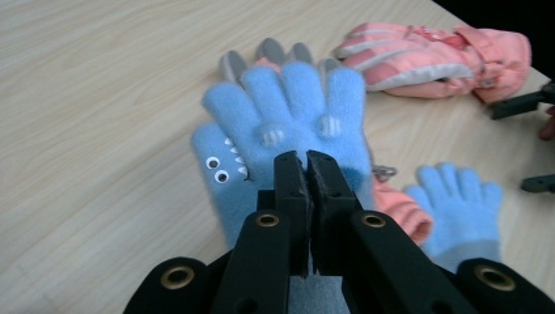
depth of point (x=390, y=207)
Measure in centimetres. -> approx. 18.3 cm
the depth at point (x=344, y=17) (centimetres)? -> approx. 35.4 cm
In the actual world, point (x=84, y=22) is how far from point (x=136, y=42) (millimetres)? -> approx. 54 mm
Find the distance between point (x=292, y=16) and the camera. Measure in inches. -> approx. 13.2 in
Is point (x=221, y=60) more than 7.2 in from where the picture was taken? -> yep
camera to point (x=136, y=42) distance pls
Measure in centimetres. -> approx. 27.2 cm
